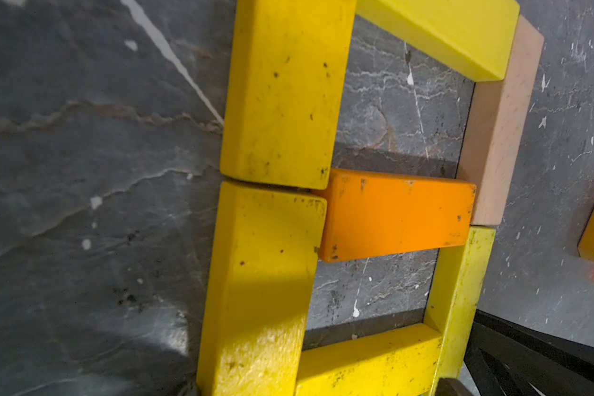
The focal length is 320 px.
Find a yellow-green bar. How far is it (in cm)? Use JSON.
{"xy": [267, 222], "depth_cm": 8.7}
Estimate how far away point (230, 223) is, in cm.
8.2
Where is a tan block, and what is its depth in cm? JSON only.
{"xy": [501, 100], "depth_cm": 14.3}
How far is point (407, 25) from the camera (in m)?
0.10
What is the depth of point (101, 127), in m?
0.07
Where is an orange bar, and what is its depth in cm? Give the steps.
Position in the image: (390, 214)
Opposite edges: (393, 174), (399, 252)
Size in pixels = sqrt((399 - 393)^2 + (252 - 174)^2) = 78 px
True size: about 2.9 cm
Distance = focal length * true size / size in pixels = 320 * 2.9 / 78 = 11.9 cm
